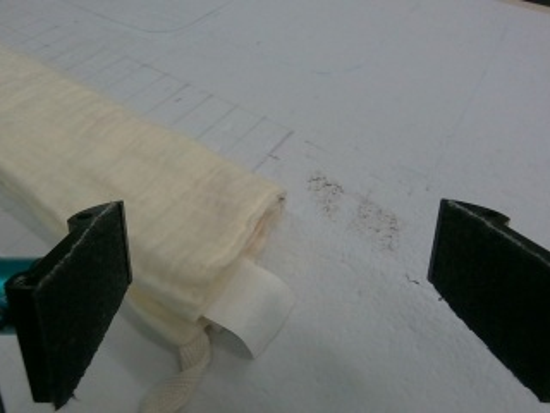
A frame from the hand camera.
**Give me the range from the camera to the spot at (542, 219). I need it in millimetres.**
186 millimetres

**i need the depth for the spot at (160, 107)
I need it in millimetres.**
220 millimetres

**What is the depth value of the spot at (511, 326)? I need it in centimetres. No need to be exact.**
8 centimetres

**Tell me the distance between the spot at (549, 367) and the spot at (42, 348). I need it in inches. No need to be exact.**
3 inches

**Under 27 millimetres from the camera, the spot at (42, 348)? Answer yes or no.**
No

